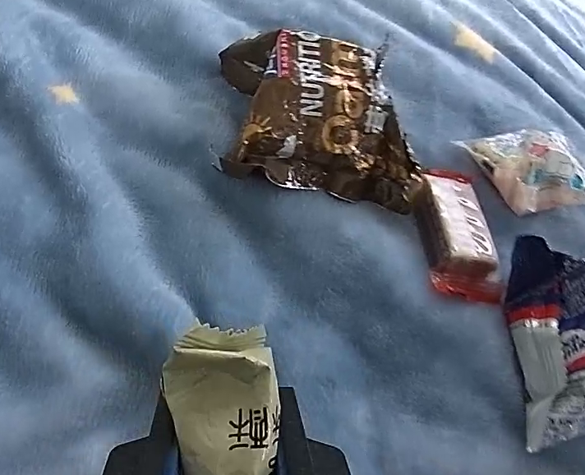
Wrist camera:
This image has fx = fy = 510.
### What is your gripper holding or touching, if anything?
A pale yellow-green packet with dark characters printed on it is between the gripper's jaws.

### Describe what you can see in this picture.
Several packaged items, including a crumpled brown packet, a small red-edged one, a mostly clear one and a blue and white one, lie on a soft blue fabric, with a pale yellow-green packet at the gripper.

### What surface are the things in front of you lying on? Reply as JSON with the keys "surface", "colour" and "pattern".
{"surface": "soft fabric, like a blanket", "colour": "blue", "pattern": "yellow stars"}

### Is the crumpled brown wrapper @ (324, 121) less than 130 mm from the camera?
No.

